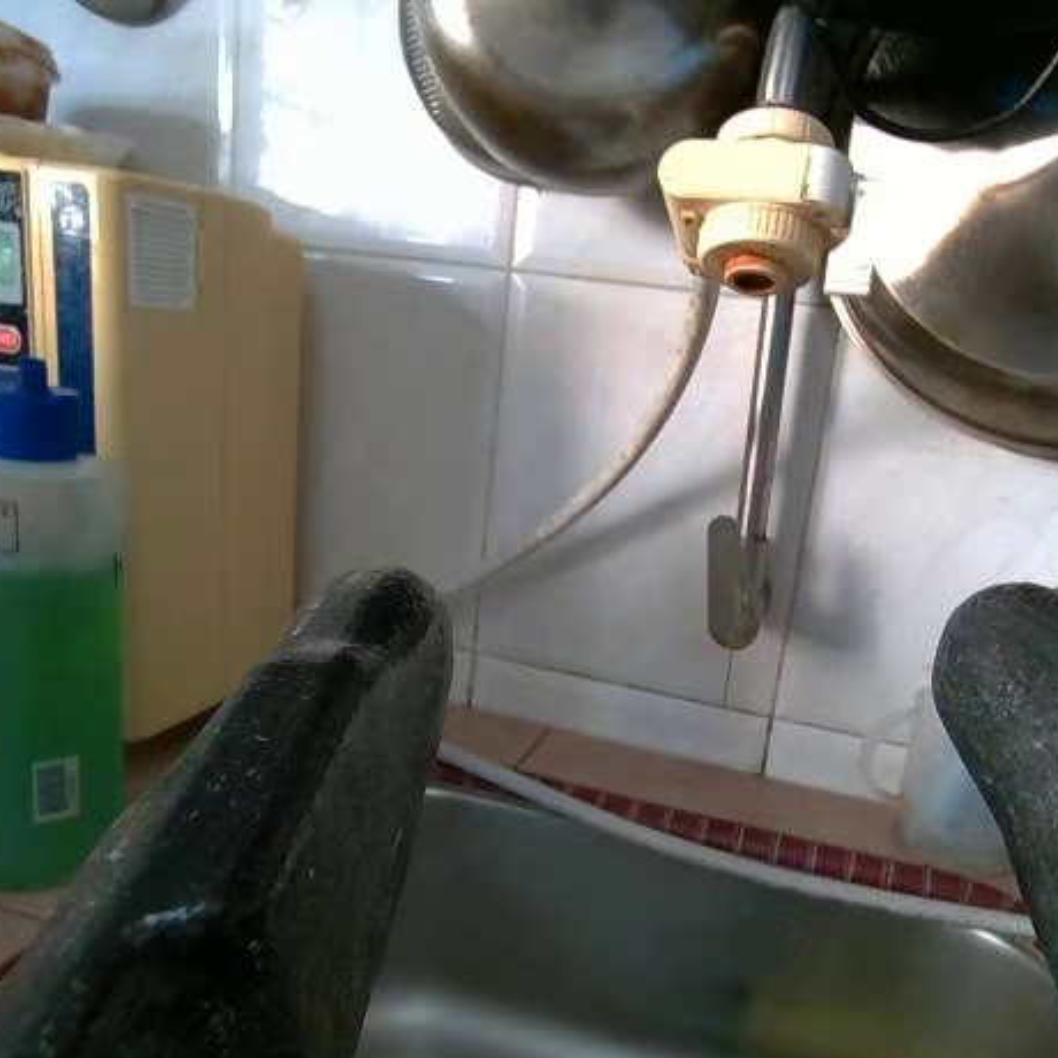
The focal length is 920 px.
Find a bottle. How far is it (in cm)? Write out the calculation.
Position in the image: (33, 511)
Opposite edges: (26, 359), (47, 886)
Apparent size = sqrt((47 - 26)^2 + (886 - 359)^2) = 527 px
Actual size: about 21.1 cm
Depth = focal length * actual size / apparent size = 920 * 21.1 / 527 = 36.8 cm
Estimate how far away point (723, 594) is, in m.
0.47
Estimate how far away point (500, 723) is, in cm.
57.8
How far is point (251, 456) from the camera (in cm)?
51.7
